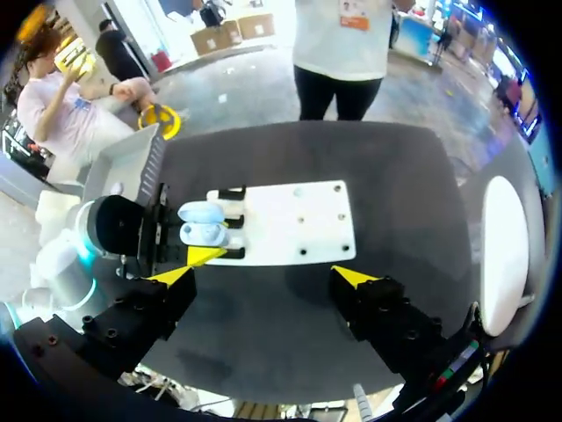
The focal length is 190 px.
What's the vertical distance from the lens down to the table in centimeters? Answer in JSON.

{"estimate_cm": 34.8}

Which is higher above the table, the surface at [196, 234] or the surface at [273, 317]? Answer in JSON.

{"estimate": "surface at [196, 234]"}

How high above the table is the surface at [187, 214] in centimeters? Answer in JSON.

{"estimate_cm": 19.7}

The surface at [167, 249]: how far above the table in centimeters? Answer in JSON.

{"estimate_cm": 16.6}

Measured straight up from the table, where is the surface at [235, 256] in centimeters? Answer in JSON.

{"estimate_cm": 2.2}

